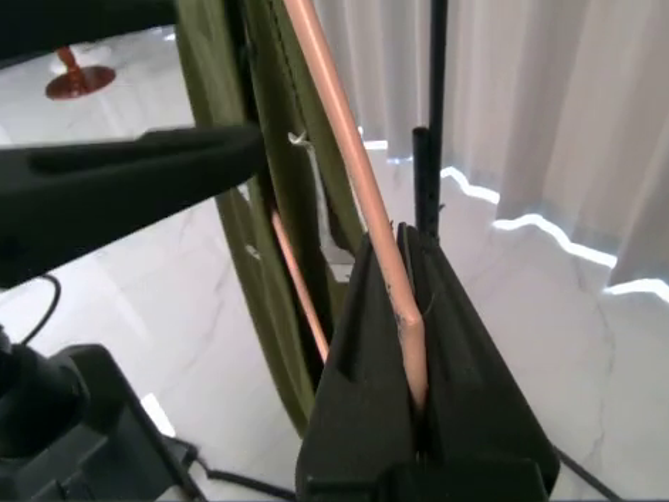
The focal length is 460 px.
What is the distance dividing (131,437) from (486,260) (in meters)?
1.228

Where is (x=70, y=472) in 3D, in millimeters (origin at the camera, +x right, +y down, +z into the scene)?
(-237, 199, 420)

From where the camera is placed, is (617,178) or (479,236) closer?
(617,178)

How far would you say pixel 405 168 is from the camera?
71.66 inches

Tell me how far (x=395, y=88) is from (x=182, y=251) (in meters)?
0.960

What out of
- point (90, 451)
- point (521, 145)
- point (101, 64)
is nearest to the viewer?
point (90, 451)

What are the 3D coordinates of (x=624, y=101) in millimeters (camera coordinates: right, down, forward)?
(705, -363, 1070)

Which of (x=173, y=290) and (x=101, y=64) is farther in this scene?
(x=101, y=64)

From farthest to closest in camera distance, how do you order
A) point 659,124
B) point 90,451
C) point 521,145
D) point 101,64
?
point 101,64 → point 521,145 → point 659,124 → point 90,451

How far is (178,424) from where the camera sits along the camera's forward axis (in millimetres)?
1199

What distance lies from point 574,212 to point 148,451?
4.398ft

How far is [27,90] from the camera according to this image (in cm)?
297.0

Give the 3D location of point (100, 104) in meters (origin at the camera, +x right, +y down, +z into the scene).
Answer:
(-1.326, -0.832, 2.659)

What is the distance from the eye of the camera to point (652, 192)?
1.108 metres

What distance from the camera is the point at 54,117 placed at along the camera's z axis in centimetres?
264.0

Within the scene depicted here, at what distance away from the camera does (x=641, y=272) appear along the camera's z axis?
1247mm

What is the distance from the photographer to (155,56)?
2.982 m

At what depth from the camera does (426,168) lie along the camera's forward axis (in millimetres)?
719

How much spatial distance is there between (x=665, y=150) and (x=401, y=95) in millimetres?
881

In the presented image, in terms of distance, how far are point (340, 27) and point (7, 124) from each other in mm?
2122

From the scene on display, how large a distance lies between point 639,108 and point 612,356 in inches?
24.66

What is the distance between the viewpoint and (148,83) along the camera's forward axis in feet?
8.975
